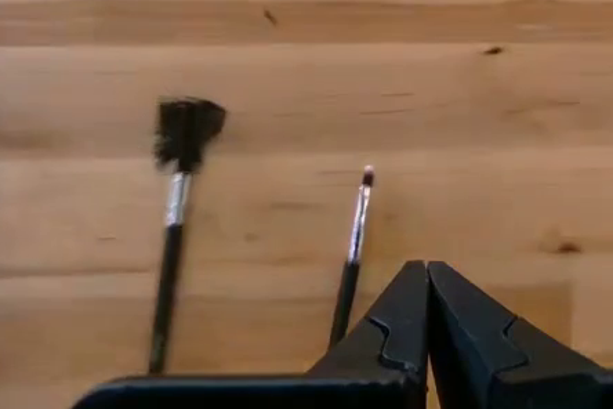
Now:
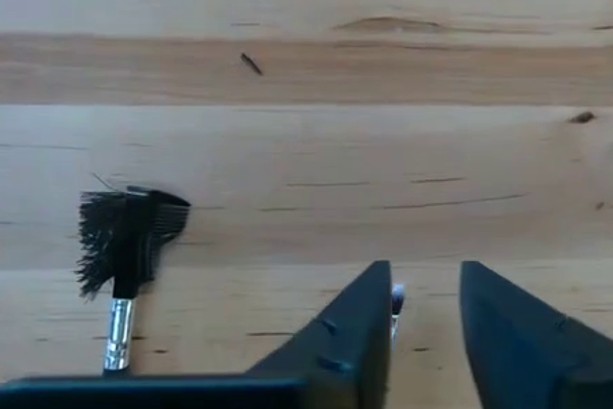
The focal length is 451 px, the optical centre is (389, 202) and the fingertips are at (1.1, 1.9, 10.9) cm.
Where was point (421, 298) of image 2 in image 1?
[387, 180]
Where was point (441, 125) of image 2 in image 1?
[397, 56]
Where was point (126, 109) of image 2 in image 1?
[188, 46]
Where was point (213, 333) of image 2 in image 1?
[246, 202]
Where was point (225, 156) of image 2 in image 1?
[253, 78]
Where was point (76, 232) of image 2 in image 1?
[152, 129]
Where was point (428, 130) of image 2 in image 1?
[389, 60]
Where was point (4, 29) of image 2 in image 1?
out of view
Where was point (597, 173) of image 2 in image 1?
[504, 89]
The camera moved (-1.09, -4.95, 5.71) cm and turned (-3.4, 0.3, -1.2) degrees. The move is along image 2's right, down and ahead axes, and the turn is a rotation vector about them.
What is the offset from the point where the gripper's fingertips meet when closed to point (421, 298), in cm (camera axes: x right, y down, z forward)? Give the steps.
Same point in image 1: (387, 180)
Lens distortion: small
Corrected for the turn = (387, 180) rotated by (3.4, -0.3, 1.2) degrees = (385, 153)
Disparity in y = 153 − 298 = -145 px
Pixels from centre = 153 − 202 = -49 px
Depth = (focal length × move down − pixels from centre × move ahead) / disparity = (451 × (-4.95) − (-49) × 5.71) / (-145) = (-2232.45 − (-279.79)) / (-145) = -1952.66 / (-145) = 13.5 cm
Right of the camera = (x − centre x) × depth / focal length = (421 − 389) × 13.5 / 451 = 1.0 cm
Down from the camera = (y − centre y) × depth / focal length = (298 − 202) × 13.5 / 451 = 2.9 cm
From the fingertips = (right, down, depth) − fingertips = (1.0, 2.9, 13.5) − (1.1, 1.9, 10.9) = (-0.1, 1.0, 2.6) cm
Would closing now pinch that exact spot? no
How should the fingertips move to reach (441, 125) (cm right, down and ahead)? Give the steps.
Same point in image 1: (397, 56)
Lens distortion: small
Corrected for the turn = (397, 56) rotated by (3.4, -0.3, 1.2) degrees = (398, 26)
Disparity in y = 26 − 125 = -99 px
Pixels from centre = 26 − 202 = -176 px
Depth = (focal length × move down − pixels from centre × move ahead) / disparity = (451 × (-4.95) − (-176) × 5.71) / (-99) = (-2232.45 − (-1004.96)) / (-99) = -1227.49 / (-99) = 12.4 cm
Right of the camera = (x − centre x) × depth / focal length = (441 − 389) × 12.4 / 451 = 1.4 cm
Down from the camera = (y − centre y) × depth / focal length = (125 − 202) × 12.4 / 451 = -2.1 cm
From the fingertips = (right, down, depth) − fingertips = (1.4, -2.1, 12.4) − (1.1, 1.9, 10.9) = (0.3, -4.0, 1.5) cm
Would closing now pinch that exact spot? no
